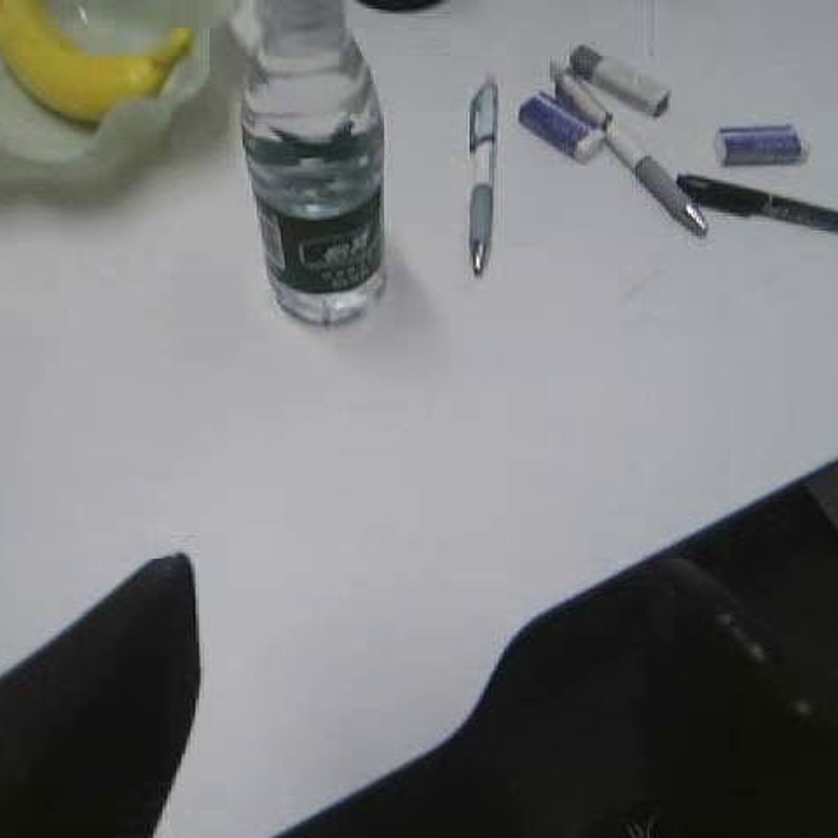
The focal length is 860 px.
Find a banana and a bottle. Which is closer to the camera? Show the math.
Banana: pixel (74, 82), depth ~ 46.6 cm
Bottle: pixel (311, 103), depth ~ 31.9 cm
Compare the depths: 31.9 < 46.6
Answer: bottle
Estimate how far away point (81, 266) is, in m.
0.430
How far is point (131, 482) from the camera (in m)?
0.371
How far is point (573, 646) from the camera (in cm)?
33.9
